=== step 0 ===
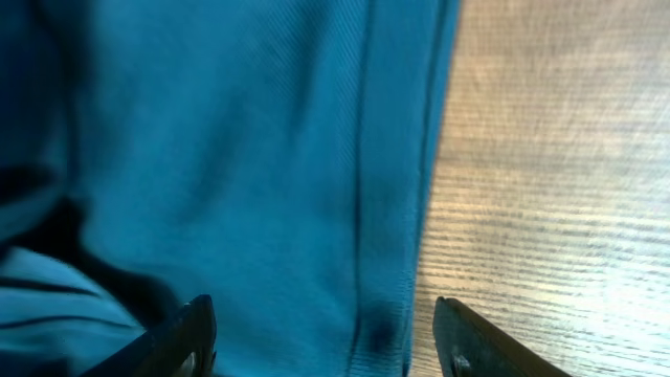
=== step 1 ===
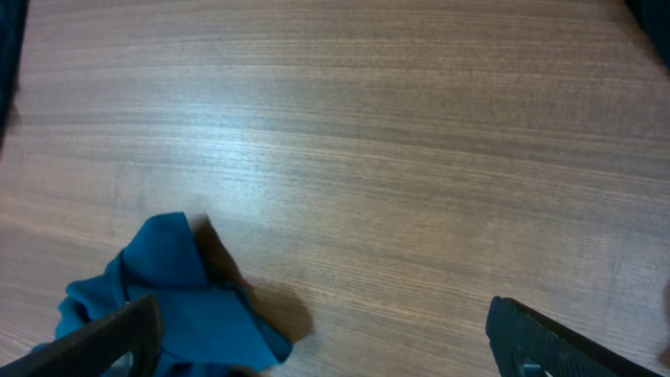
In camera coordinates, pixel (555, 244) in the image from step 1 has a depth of 26.3 centimetres.
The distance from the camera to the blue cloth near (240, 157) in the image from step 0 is 12.8 centimetres.
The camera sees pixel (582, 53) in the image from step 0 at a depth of 8.9 centimetres.
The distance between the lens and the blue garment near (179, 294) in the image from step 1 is 31.3 centimetres.
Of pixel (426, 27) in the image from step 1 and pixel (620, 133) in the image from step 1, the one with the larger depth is pixel (426, 27) in the image from step 1.
